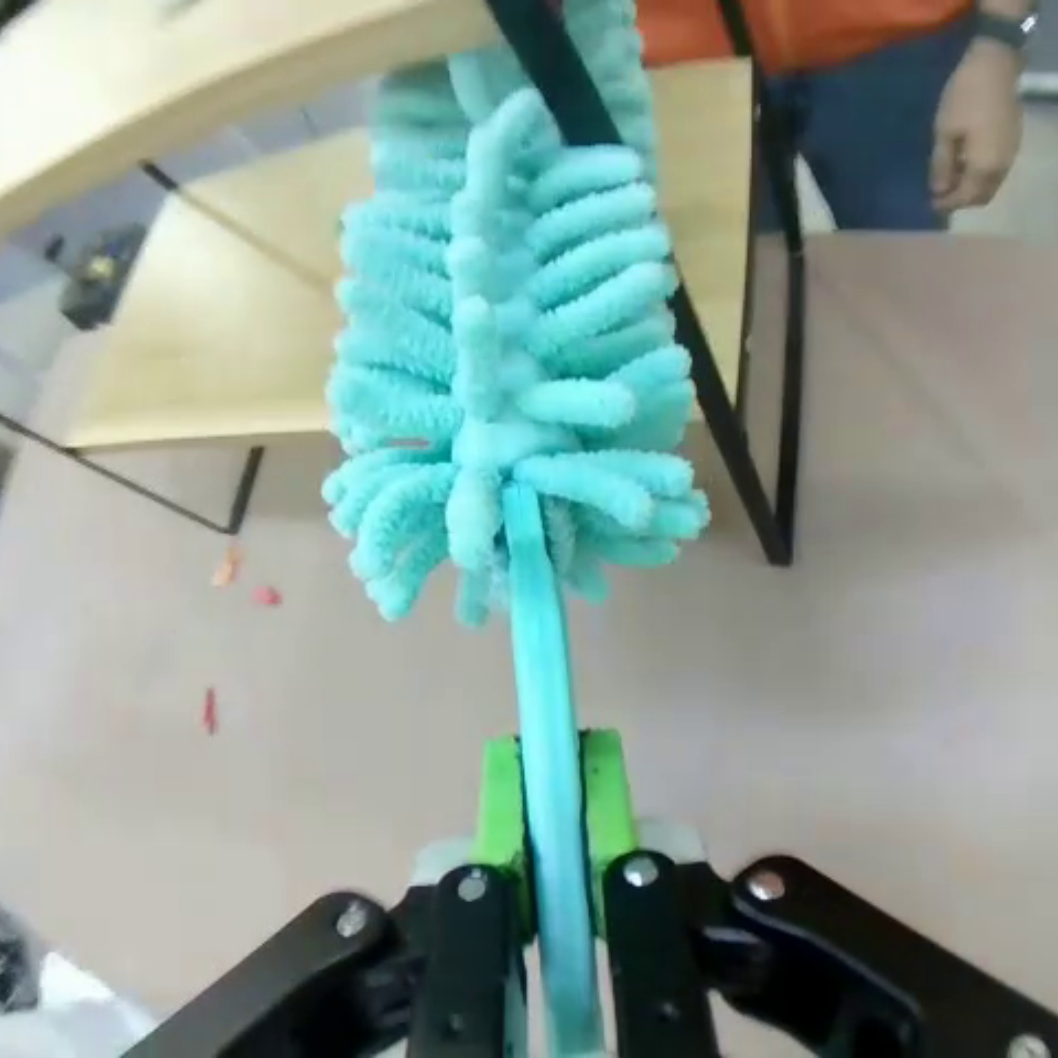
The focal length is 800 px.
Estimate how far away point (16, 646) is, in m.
0.658
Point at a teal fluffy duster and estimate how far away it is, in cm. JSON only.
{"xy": [512, 353], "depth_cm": 15.3}
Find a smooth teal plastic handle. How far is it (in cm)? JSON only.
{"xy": [549, 750], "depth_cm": 13.6}
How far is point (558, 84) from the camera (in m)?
0.132
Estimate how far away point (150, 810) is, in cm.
52.6
